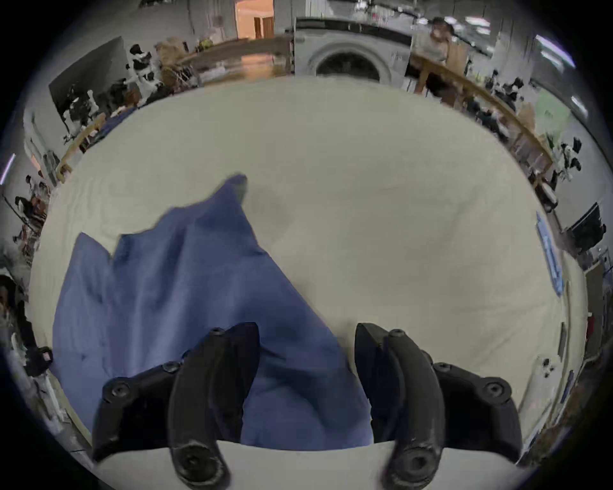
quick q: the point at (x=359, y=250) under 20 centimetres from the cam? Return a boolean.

True

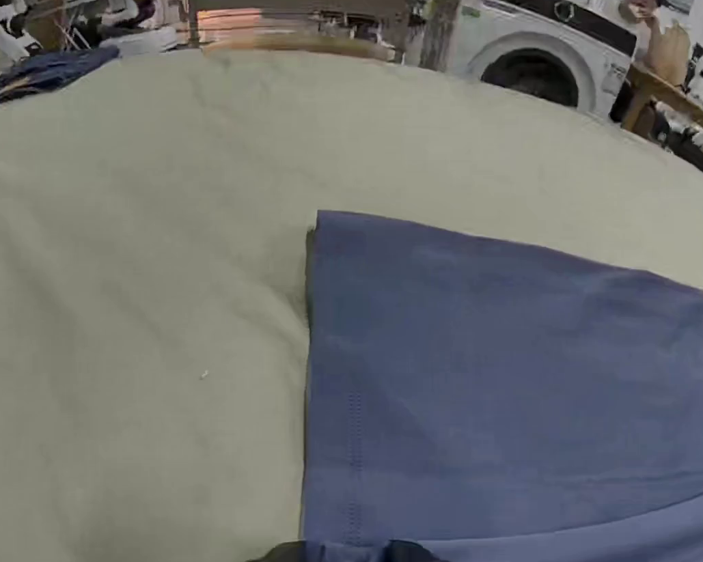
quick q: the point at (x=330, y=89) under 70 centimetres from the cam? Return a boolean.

True

